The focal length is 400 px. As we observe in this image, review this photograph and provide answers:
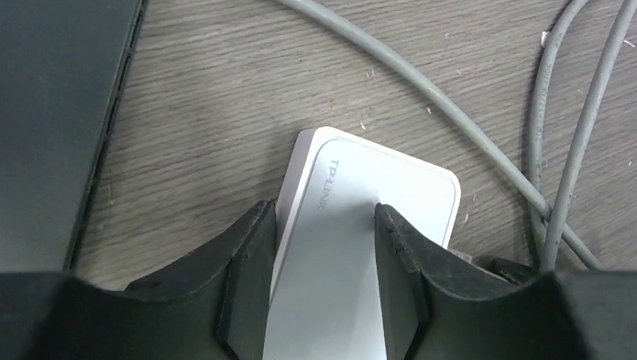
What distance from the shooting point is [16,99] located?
11.0 cm

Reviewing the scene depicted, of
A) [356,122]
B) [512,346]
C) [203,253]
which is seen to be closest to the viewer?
[512,346]

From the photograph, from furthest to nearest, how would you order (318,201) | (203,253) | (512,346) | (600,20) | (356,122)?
(600,20) > (356,122) > (318,201) > (203,253) > (512,346)

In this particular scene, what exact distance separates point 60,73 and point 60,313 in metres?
0.100

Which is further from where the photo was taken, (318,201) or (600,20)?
(600,20)

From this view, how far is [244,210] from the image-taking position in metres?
0.157

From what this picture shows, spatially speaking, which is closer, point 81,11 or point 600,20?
point 81,11

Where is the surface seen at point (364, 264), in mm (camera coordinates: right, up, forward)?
(17, -32, 149)

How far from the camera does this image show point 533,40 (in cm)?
19.8

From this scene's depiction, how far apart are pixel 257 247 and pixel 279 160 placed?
0.060m

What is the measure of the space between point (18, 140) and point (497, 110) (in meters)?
0.192

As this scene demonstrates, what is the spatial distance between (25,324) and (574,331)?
45 mm

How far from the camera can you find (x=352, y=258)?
14.7 cm

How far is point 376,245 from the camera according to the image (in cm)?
13.9

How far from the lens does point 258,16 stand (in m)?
0.153

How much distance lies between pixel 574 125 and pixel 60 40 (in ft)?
0.774

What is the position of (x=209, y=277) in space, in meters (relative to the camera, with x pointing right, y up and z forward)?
(-0.022, -0.019, 0.080)

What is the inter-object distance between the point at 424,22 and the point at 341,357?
5.78 inches

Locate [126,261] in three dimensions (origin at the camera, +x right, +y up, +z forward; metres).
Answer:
(-0.069, -0.029, 0.145)

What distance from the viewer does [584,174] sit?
0.709 feet

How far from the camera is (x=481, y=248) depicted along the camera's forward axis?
19.6cm

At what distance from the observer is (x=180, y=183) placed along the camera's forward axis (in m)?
0.148

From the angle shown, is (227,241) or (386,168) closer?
(227,241)
